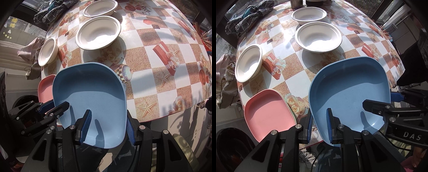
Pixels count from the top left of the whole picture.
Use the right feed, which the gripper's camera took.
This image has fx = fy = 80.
(1) I want to know how far the pink plate at 267,109 is from the camera.
Solution: 181 millimeters
(2) Where along the depth axis is the blue square plate at 348,90, counting from the camera?
Solution: 135 millimeters
(3) Of the round table at 355,43 and the point at 282,84, which sits deeper in the scene?
Solution: the round table at 355,43
(4) Guess how far the point at 349,60 is from the lens.
Solution: 114 millimeters
(5) Does the point at 328,41 or the point at 257,98 sit farther from the camera?
Solution: the point at 328,41
